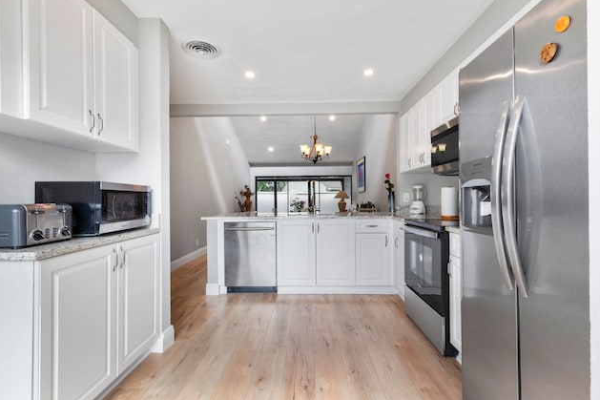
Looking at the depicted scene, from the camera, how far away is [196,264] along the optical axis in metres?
5.17

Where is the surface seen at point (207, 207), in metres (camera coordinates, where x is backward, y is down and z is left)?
(-6.43, 0.16, 1.95)

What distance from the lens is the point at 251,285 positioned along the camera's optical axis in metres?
3.62

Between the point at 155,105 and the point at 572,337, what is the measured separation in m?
2.56

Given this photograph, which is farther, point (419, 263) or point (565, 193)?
point (419, 263)

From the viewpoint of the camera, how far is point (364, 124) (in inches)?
301

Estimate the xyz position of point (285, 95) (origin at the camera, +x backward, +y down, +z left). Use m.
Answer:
(-3.80, -1.29, 0.18)

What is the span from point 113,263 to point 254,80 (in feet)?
7.93

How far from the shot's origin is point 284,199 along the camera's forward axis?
10081mm

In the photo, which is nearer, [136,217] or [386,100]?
[136,217]

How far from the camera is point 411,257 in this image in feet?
9.09

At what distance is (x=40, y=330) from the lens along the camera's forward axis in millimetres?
1216

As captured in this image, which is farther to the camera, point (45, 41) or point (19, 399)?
point (45, 41)

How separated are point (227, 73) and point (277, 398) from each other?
2898mm

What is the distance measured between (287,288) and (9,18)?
3146 millimetres

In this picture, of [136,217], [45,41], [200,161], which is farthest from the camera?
[200,161]

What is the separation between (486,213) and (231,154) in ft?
24.2

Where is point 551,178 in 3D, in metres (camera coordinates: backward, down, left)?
(-0.91, -0.07, -0.75)

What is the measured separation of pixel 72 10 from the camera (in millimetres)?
1610

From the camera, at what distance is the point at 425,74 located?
3.18 meters

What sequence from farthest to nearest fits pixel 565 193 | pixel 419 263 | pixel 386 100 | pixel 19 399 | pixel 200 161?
pixel 200 161 > pixel 386 100 > pixel 419 263 > pixel 19 399 > pixel 565 193

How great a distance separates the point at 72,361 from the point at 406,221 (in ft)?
8.40

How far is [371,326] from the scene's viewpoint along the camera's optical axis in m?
2.69
